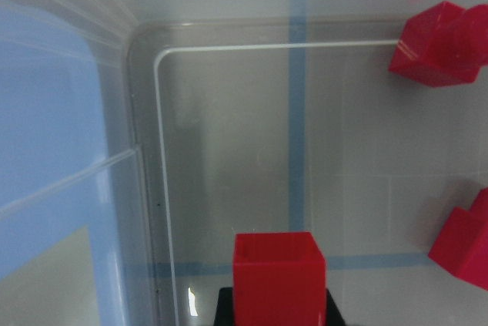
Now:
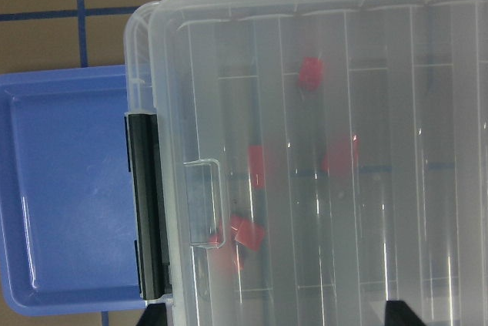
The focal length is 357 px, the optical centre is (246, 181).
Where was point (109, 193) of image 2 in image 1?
out of view
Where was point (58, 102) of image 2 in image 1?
out of view
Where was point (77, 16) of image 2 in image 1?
out of view
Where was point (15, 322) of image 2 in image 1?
out of view
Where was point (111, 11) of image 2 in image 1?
out of view
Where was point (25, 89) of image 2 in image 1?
out of view
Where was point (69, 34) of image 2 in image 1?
out of view
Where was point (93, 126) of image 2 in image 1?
out of view
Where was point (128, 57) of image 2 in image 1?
out of view
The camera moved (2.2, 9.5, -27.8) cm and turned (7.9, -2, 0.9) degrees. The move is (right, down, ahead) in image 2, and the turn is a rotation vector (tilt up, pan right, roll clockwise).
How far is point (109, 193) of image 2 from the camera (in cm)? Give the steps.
In image 1: out of view, so can't triangulate
Estimated depth: about 50.5 cm
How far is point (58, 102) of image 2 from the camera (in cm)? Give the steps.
In image 1: out of view, so can't triangulate
Estimated depth: about 49.6 cm
